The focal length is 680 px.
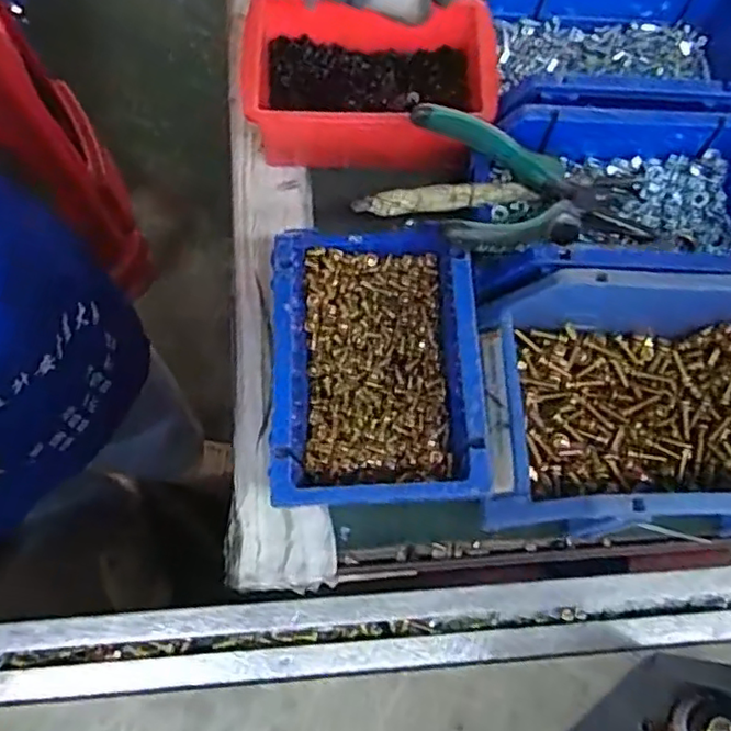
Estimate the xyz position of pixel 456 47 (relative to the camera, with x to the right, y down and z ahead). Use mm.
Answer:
(59, -207, 446)

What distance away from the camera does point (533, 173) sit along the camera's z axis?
1.234 ft

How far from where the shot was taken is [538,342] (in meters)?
0.380

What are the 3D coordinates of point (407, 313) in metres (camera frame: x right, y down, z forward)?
(0.024, -0.030, 0.389)

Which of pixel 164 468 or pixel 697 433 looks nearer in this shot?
pixel 697 433

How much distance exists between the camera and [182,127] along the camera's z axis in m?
1.342

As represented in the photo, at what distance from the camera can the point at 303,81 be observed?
1.442 feet

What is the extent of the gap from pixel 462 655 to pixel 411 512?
0.283 ft

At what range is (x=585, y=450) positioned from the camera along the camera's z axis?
36.4 cm

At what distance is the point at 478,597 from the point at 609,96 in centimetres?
29.5

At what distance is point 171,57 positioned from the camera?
55.53 inches

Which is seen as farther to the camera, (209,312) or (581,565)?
(209,312)

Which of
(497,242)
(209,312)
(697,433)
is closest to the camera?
(497,242)

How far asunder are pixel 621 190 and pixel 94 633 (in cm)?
39.1

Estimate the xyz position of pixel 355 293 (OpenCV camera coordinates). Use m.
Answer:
(-0.006, -0.040, 0.384)

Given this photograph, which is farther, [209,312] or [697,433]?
[209,312]

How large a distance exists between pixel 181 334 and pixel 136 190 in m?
0.294

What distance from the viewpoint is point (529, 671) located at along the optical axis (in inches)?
14.71

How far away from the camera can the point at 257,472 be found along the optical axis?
1.236 feet

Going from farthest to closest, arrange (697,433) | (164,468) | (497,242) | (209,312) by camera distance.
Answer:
(209,312), (164,468), (697,433), (497,242)

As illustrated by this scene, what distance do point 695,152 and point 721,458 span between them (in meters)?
0.179

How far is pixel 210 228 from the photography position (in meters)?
1.292

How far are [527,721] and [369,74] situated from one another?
40.3 centimetres
